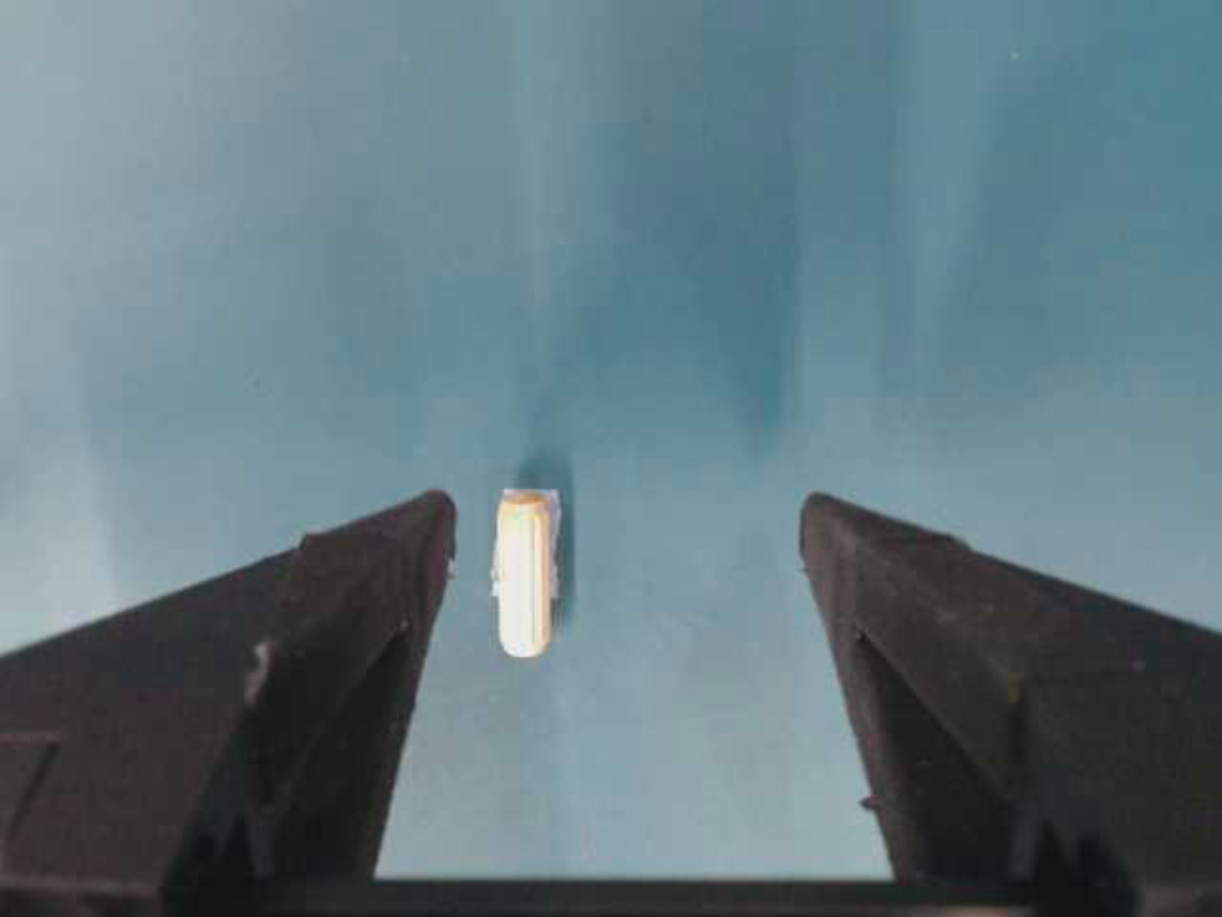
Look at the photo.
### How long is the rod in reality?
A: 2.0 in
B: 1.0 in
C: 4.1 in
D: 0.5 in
B

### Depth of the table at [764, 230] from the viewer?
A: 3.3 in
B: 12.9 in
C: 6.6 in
C

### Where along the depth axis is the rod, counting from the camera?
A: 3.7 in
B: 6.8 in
B

